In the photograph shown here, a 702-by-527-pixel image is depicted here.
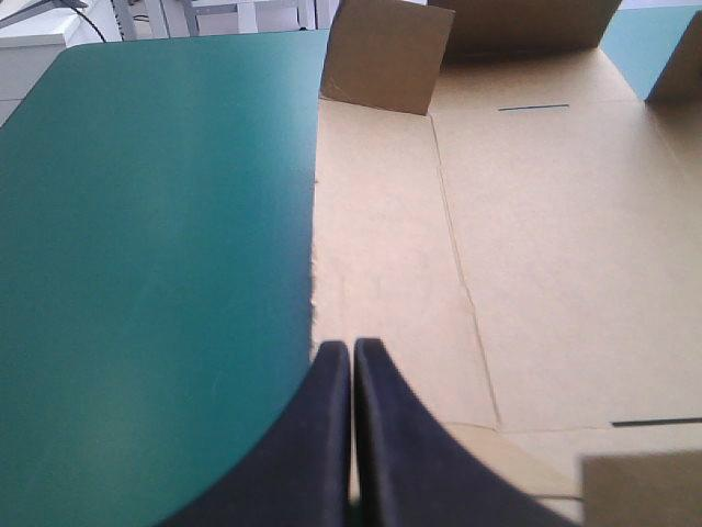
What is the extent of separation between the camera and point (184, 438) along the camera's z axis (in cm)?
29.2

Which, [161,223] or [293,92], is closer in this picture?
[161,223]

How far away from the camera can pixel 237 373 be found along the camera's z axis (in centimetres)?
32.2

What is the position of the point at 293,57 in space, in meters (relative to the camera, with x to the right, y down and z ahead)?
(-0.064, -0.215, 0.652)

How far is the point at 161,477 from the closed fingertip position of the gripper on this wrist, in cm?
20.5

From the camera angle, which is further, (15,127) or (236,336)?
(15,127)

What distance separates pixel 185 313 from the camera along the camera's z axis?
14.09 inches

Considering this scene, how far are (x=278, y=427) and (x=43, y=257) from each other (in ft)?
1.26

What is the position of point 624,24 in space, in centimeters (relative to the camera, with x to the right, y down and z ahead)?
(35.0, -26.7, 69.1)

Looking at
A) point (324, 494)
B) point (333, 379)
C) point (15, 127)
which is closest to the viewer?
point (324, 494)

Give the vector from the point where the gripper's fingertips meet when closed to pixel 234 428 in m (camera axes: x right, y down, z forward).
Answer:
(-0.063, 0.073, 0.176)

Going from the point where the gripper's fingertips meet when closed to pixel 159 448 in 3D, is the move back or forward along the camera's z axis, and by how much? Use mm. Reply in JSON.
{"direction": "forward", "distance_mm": 169}

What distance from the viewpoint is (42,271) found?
392 mm

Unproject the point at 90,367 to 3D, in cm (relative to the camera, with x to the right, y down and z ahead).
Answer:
(-15.4, 7.9, 32.9)

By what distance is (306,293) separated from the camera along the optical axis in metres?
0.37

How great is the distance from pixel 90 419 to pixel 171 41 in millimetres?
535

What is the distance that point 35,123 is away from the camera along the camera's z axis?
1.808 feet

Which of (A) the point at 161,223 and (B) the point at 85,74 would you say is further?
(B) the point at 85,74

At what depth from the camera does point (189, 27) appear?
7.756 feet

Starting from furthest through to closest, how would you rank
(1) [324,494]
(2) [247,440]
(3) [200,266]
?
(3) [200,266] > (2) [247,440] > (1) [324,494]

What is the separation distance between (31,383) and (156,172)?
0.703 feet

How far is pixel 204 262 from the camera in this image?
1.289 ft

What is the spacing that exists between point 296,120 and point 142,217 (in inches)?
7.34

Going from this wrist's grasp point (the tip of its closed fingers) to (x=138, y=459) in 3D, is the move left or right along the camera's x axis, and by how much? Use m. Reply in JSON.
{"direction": "left", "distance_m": 0.110}

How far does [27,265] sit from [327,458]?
15.61 inches

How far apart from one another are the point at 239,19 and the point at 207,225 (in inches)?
79.42

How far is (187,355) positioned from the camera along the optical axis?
333 mm
